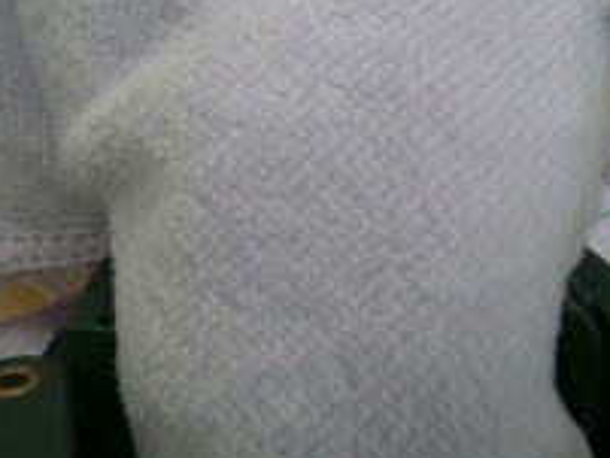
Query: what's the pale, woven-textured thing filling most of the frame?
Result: It's a piece of soft, light grey or white fabric that looks like a towel or cloth.
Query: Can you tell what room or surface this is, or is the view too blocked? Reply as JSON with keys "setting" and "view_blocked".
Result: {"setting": "unclear", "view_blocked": true}
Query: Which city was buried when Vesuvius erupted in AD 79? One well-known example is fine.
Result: Pompeii was buried by the eruption of Vesuvius in AD 79.
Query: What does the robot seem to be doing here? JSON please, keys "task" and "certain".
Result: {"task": "handling a piece of cloth", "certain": false}
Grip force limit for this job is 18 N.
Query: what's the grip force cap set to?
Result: The grip force is capped at 18 N.
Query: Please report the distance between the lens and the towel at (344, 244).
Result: Approx. 0.062 m
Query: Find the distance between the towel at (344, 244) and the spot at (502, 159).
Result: Approx. 0.017 m
